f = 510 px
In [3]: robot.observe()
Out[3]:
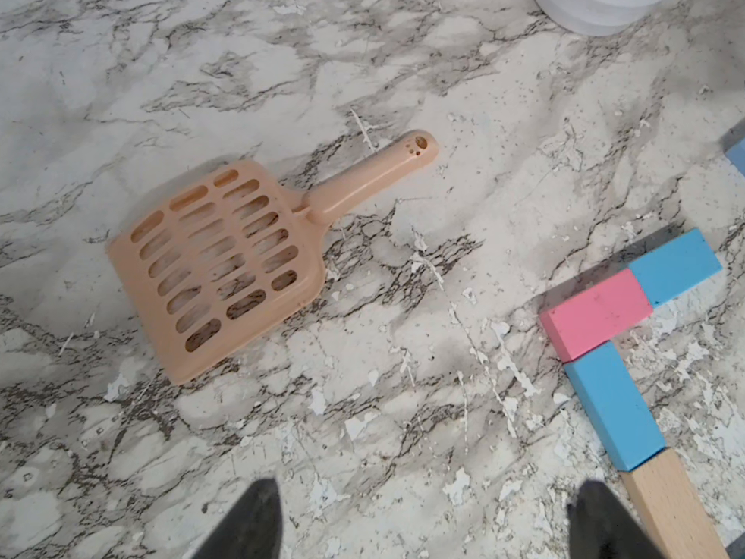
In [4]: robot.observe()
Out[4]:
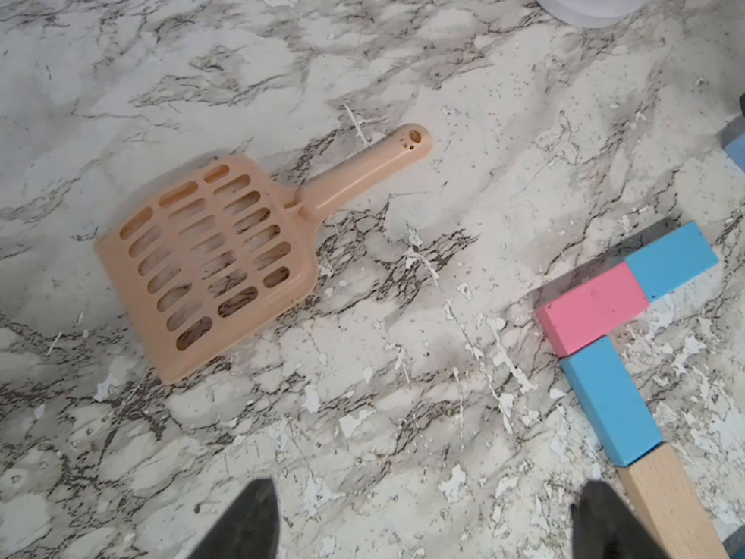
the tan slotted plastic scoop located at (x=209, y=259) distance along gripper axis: 162 mm
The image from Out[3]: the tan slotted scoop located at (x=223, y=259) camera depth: 269 mm
